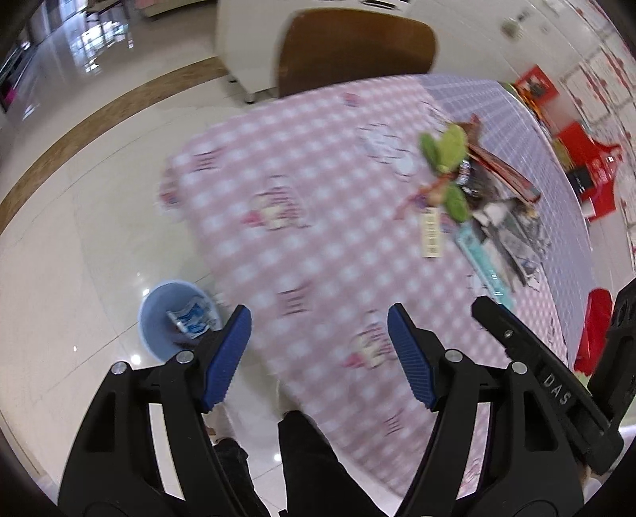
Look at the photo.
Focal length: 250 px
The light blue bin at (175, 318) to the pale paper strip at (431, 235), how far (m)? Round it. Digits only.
0.79
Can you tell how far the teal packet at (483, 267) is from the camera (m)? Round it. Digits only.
0.26
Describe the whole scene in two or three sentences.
A wide-angle view looks down on a table in a room with a shiny, pale tiled floor. A cluster of small objects sits toward one side of the table, and a brown chair stands at its far end. Black gripper parts fill the bottom of the view, with a person's dark-trousered legs visible between them.
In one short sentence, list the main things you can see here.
A covered table with a pile of small items on it, a brown chair, a small bin, a tiled floor, someone's legs and a black gripper.
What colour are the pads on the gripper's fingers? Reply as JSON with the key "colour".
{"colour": "blue"}
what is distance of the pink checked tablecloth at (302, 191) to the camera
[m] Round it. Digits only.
0.22
